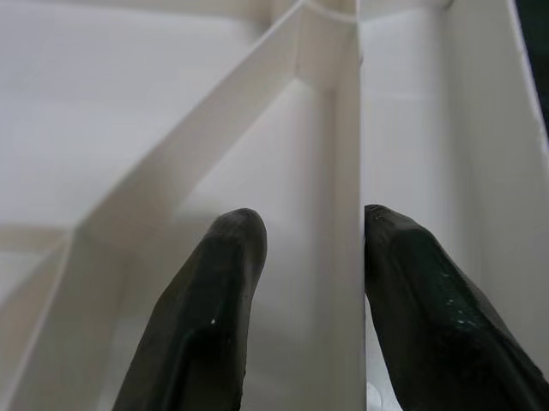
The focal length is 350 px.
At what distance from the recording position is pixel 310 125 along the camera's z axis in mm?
145

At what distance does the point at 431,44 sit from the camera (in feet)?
0.521

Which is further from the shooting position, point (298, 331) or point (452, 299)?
point (298, 331)

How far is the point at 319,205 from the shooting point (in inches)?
5.05

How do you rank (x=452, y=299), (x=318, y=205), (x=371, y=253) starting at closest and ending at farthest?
(x=452, y=299) < (x=371, y=253) < (x=318, y=205)

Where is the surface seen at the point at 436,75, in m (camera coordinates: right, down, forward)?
(0.070, -0.057, 0.153)

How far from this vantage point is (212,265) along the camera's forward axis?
0.068 meters

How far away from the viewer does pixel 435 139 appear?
0.140m

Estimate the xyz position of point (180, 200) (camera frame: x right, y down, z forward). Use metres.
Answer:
(-0.037, -0.001, 0.131)

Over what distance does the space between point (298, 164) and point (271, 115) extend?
2.5cm

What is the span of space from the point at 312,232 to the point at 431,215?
45 mm

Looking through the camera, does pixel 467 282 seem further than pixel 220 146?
No

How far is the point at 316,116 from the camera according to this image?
14.7cm

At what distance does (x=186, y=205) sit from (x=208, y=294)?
2.94 inches

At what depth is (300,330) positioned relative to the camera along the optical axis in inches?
4.11

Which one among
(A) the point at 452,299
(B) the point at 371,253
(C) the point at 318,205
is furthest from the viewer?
(C) the point at 318,205

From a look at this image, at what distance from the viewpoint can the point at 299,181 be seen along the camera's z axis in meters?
0.134

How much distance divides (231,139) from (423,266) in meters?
0.092

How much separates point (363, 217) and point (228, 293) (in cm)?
4.9

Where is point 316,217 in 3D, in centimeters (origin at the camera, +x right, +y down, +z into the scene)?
(1.4, 0.5, 12.6)

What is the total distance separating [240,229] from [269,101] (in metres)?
0.083

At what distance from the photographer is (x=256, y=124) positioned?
14.3 cm
